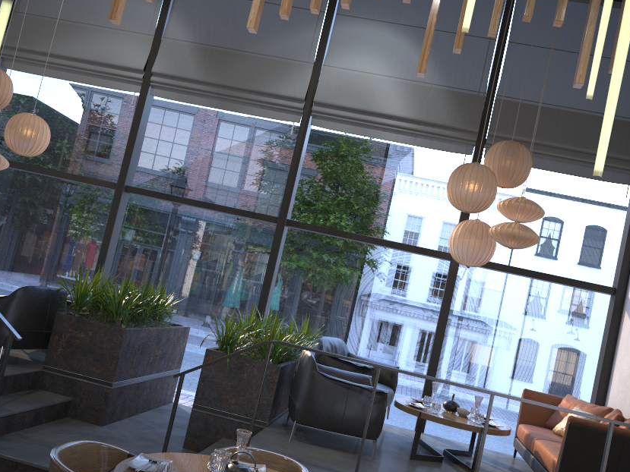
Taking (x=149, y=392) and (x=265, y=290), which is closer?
(x=149, y=392)

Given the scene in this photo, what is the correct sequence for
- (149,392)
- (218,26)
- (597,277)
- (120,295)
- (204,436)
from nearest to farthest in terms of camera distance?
1. (204,436)
2. (120,295)
3. (149,392)
4. (218,26)
5. (597,277)

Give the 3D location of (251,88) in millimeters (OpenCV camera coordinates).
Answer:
(-767, -1777, 8156)

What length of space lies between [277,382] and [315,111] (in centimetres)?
352

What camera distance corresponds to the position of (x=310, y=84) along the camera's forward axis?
26.6ft

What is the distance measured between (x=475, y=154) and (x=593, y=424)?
3.55 meters

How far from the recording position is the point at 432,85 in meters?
7.92

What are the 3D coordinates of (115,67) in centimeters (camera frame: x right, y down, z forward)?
(-250, -210, 850)

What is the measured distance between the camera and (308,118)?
8066 millimetres

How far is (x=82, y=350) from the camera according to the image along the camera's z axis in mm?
6200

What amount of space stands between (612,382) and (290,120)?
4.66 meters

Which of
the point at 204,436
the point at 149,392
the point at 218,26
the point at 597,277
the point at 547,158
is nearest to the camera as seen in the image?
the point at 204,436

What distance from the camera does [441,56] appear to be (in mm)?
7958

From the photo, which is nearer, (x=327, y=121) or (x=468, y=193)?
(x=468, y=193)

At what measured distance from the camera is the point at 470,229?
6567 millimetres

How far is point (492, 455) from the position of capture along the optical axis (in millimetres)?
6977

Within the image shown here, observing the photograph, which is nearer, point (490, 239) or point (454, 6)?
point (490, 239)

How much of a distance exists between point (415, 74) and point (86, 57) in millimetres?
4094

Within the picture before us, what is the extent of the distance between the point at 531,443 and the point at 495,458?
26.9 inches

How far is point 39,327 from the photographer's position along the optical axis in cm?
626

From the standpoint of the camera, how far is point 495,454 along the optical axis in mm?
7111

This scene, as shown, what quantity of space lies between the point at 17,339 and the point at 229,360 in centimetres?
183

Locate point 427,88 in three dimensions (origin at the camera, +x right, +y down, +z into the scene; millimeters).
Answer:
(1319, -1732, 7917)
